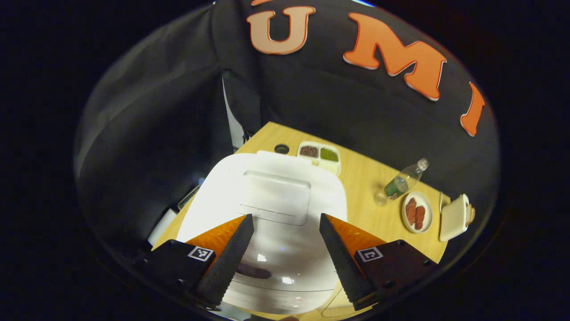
What distance separates the surface at (313, 145) from the camera? Tell me briefly.
564 mm from the camera.

In this picture, how far from the camera is the surface at (186, 142)? Tell me briefly.
646 mm from the camera.

Along the viewing direction, how far away is the surface at (377, 101)? Answer in a sentence.
The depth is 362 mm.

What's the range from the camera to the surface at (373, 109)? Tell me briefly.
390 mm or so.

I'd like the distance from the camera to the surface at (397, 129). Answer in a sentence.
It's about 377 mm away.

